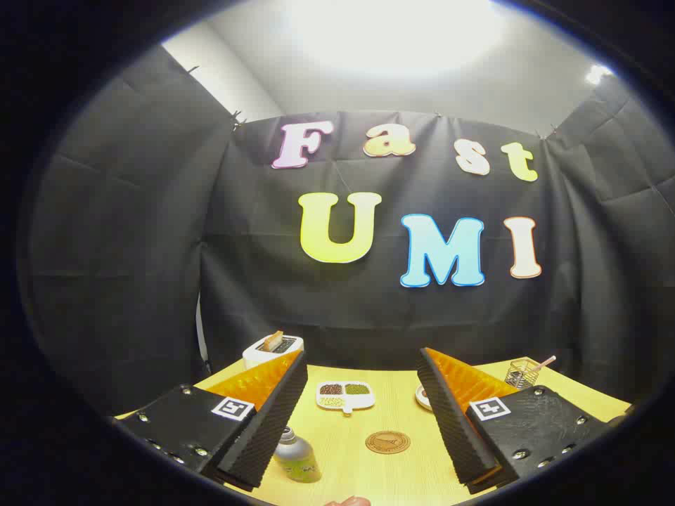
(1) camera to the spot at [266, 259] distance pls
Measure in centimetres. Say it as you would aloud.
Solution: Eighty-two centimetres
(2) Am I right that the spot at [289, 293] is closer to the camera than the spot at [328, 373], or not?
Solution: No
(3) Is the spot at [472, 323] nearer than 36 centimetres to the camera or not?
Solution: No
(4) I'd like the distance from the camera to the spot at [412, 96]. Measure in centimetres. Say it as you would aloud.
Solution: One hundred forty-six centimetres
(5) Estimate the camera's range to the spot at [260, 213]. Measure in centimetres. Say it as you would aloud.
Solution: Eighty-seven centimetres
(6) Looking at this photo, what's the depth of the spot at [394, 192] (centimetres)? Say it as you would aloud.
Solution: Eighty-two centimetres
